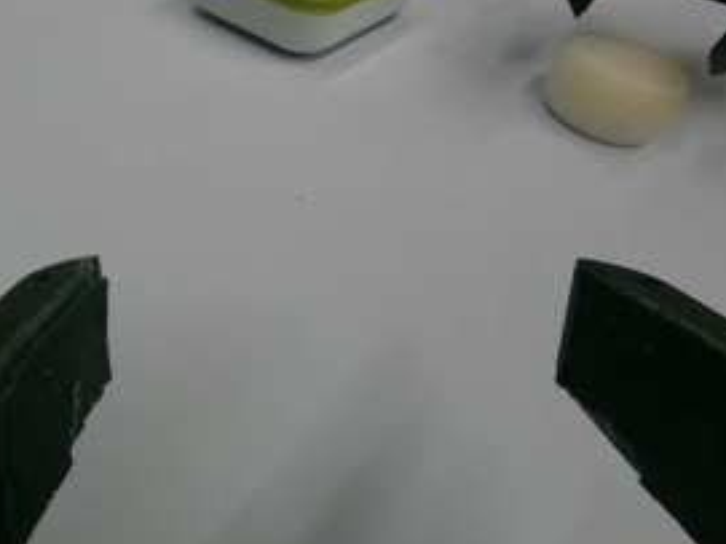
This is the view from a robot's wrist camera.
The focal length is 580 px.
[request] Edge to edge, how wide is the round cream soap bar in centimetres? Number only.
[reply] 6.8
[request] What's the z-distance of the round cream soap bar from the camera in centimetres? Number only.
[reply] 28.6
